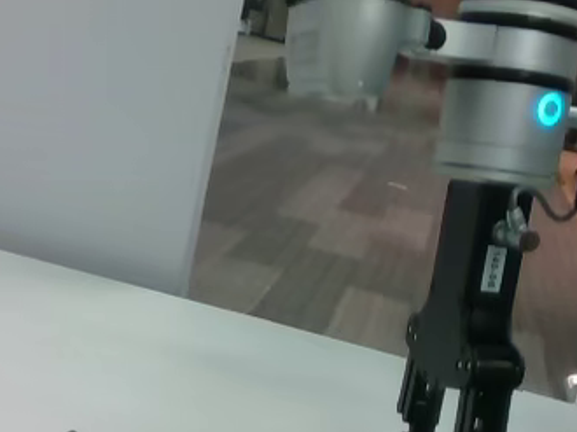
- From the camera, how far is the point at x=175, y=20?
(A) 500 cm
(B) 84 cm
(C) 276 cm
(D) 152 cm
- (B) 84 cm
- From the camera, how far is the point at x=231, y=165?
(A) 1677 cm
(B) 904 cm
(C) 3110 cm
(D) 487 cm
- (D) 487 cm
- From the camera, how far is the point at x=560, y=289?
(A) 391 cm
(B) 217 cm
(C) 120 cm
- (A) 391 cm
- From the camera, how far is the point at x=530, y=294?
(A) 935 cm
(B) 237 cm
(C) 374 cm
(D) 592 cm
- (C) 374 cm
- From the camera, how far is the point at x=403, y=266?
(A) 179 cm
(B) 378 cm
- (B) 378 cm
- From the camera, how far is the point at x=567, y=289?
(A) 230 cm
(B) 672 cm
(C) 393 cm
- (C) 393 cm
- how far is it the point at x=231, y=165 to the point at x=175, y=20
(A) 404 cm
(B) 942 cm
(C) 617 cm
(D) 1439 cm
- (A) 404 cm
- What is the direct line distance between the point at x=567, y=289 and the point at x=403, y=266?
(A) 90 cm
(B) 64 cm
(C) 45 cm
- (B) 64 cm
